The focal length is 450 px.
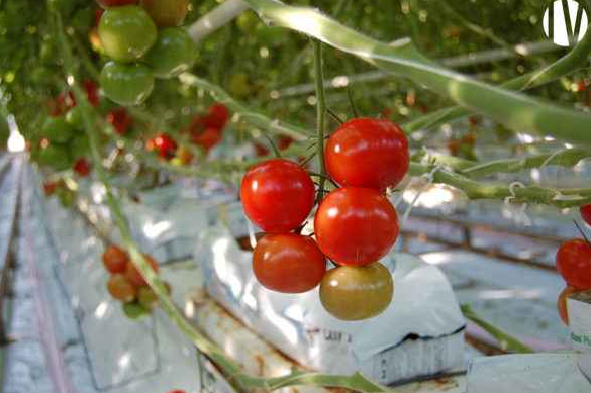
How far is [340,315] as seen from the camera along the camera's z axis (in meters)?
0.34

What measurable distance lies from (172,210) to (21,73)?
2.69ft

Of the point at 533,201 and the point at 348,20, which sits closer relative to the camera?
the point at 533,201

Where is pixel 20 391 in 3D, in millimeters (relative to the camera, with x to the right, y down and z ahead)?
(-912, 647, 1505)

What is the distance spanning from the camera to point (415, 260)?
68 cm

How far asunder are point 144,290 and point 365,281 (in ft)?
2.10

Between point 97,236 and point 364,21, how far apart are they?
152cm

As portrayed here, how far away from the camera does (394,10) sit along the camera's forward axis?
1.65 metres

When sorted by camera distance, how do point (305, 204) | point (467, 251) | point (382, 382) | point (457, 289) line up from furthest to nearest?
point (467, 251) → point (457, 289) → point (382, 382) → point (305, 204)

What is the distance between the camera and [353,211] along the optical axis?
1.00 feet

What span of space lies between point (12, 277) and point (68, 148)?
100 inches

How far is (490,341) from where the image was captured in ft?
3.82

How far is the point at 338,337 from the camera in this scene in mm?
602

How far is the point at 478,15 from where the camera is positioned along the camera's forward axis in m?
1.31

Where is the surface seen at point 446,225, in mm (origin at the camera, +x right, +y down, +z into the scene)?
(1553, 302, 4694)

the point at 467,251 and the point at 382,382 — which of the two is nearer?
the point at 382,382

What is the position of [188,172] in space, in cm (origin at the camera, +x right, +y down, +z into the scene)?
(-19, -4, 81)

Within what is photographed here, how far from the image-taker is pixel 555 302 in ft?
8.24

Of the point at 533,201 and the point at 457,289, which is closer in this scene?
the point at 533,201

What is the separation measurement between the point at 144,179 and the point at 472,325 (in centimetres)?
123

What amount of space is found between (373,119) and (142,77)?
1.20 feet

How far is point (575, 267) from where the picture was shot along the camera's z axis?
0.43m

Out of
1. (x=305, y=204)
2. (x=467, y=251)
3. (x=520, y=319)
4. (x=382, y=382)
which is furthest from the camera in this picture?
(x=467, y=251)
